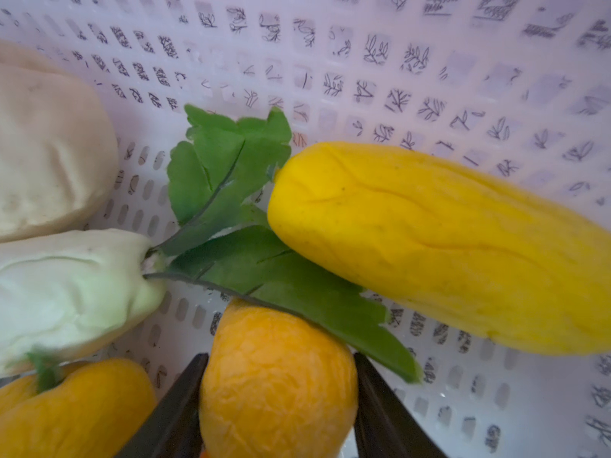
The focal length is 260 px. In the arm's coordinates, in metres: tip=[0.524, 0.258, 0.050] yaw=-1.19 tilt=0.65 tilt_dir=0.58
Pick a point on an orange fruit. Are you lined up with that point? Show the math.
Orange fruit: at (274, 396)
Going straight down, the gripper lands at: (277, 369)
Gap right in the picture ≈ 0.003 m
Gap up in the picture ≈ 0.003 m
Picture right, in the arm's axes = (cos(yaw), sin(yaw)) = (cos(-1.19), sin(-1.19)) = (0.372, -0.928)
Picture up, in the arm's axes = (-sin(yaw), cos(yaw)) = (0.928, 0.372)
Move = gap right × picture right + gap up × picture up = 0.003 × (0.372, -0.928) + 0.003 × (0.928, 0.372) = (0.004, -0.002) m
New position = tip + move = (0.524, 0.258) + (0.004, -0.002) = (0.528, 0.256) m
Length of the move = √(0.004² + (-0.002)²) = 0.004 m
Lined up (within 0.02 m)? 0.004 < 0.02, so yes
